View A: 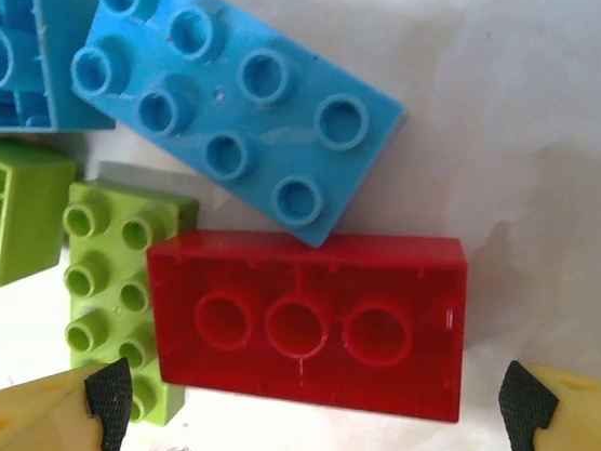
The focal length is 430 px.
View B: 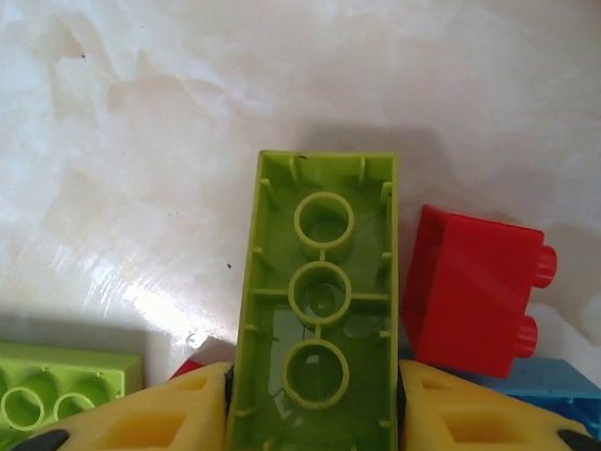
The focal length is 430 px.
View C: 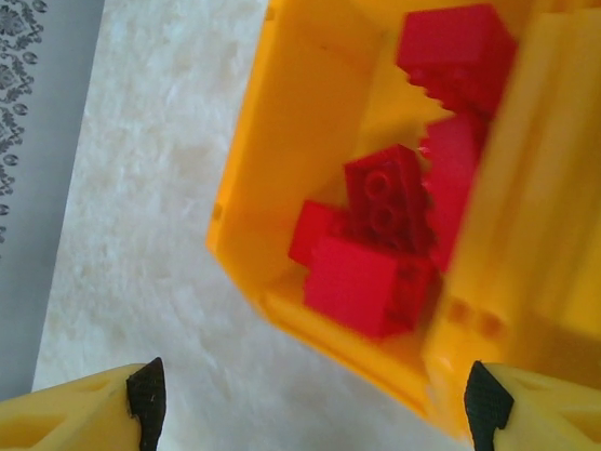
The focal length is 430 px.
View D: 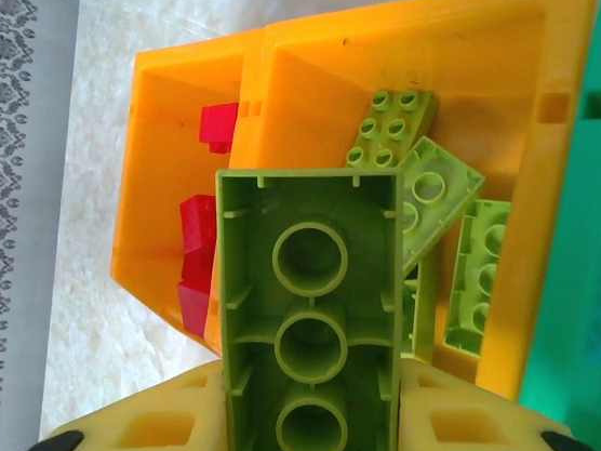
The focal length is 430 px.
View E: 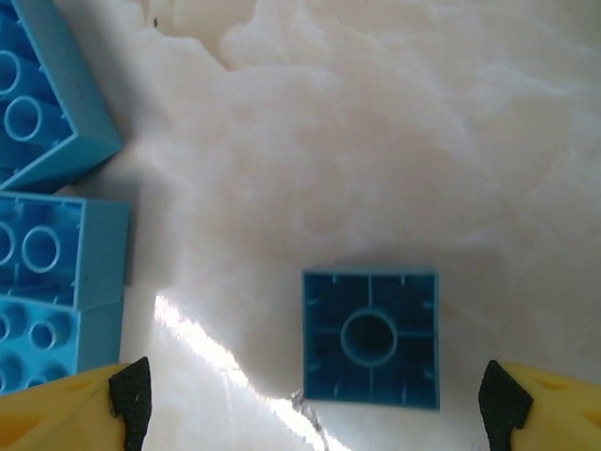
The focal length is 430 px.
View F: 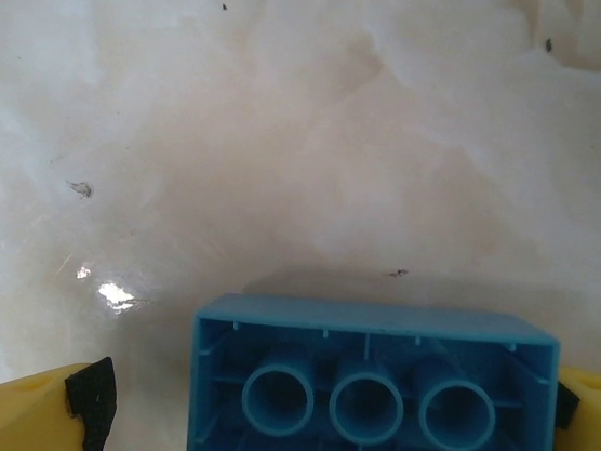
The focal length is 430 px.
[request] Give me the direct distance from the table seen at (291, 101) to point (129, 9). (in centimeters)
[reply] Around 5 centimeters
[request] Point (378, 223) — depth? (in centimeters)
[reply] Around 10 centimeters
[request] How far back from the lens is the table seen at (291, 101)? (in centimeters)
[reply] Around 10 centimeters
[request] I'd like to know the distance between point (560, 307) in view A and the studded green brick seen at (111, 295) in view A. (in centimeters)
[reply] Around 11 centimeters
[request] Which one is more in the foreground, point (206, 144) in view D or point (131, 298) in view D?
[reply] Point (206, 144) in view D
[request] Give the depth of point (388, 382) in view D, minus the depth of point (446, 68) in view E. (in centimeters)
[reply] -4 centimeters
